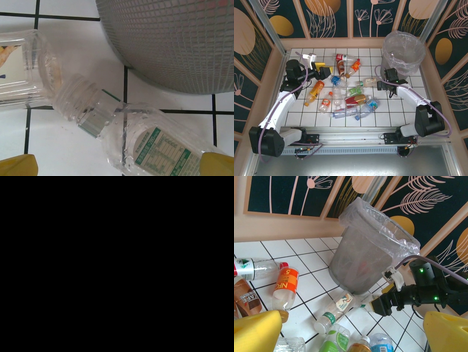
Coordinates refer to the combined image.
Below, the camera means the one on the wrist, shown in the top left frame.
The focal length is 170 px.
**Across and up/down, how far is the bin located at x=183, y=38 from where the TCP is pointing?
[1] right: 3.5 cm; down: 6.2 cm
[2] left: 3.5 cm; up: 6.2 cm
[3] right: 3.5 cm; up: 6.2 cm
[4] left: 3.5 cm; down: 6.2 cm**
[3] right: 3.5 cm; up: 6.2 cm

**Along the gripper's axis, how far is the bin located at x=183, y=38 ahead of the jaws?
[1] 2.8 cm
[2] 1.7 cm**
[1] 2.8 cm

